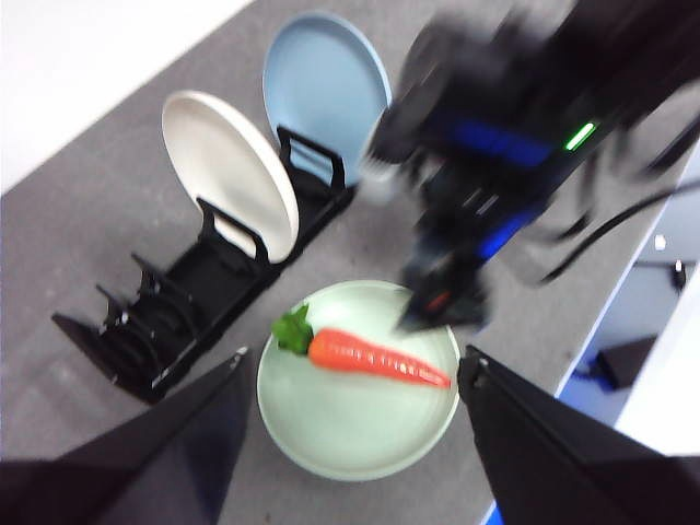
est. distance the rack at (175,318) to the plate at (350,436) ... 9.3 in
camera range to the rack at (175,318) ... 21.9 in
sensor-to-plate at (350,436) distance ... 18.7 in
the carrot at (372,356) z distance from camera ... 19.3 in
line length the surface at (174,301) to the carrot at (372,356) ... 9.2 in
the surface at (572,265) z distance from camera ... 21.4 in
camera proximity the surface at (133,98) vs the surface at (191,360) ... the surface at (191,360)
